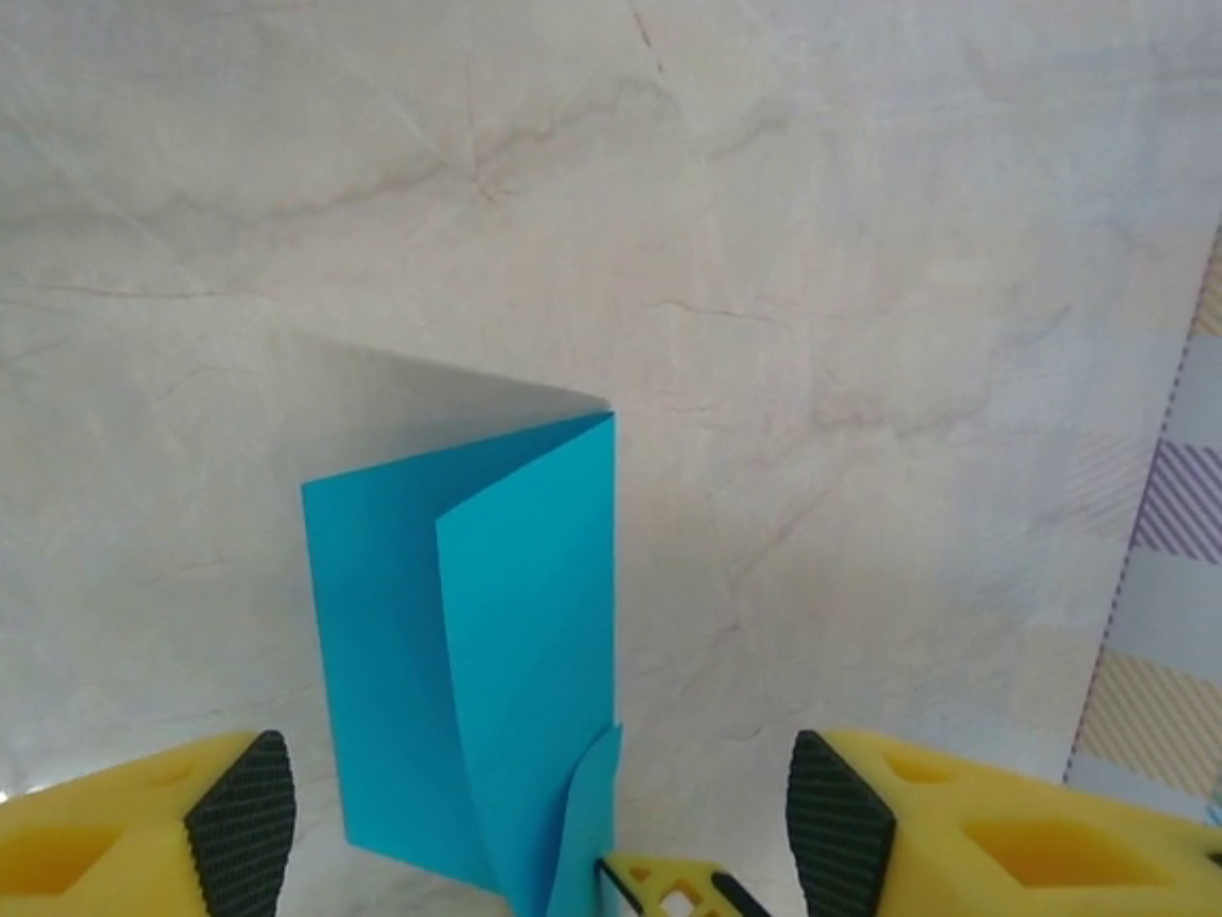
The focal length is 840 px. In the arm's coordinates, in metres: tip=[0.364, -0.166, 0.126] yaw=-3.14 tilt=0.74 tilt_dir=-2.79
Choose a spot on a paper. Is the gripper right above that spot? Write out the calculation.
Paper: at (469, 710)
Where the gripper would land: (194, 543)
Error right in the picture ≈ 0.057 m
Error up in the picture ≈ -0.052 m
Picture right, in the arm's axes = (cos(yaw), sin(yaw)) = (cos(-3.14), sin(-3.14)) = (-1.000, -0.002)
Picture up, in the arm's axes = (-sin(yaw), cos(yaw)) = (0.002, -1.000)
Move = error right · picture right + error up · picture up = 0.057 · (-1.000, -0.002) + (-0.052) · (0.002, -1.000) = (-0.057, 0.052) m
Goal = tip + move = (0.364, -0.166) + (-0.057, 0.052) = (0.307, -0.114) m
Length of the move = √((-0.057)² + 0.052²) = 0.077 m
Lined up (within 0.02 m)? 0.077 ≥ 0.02, so no
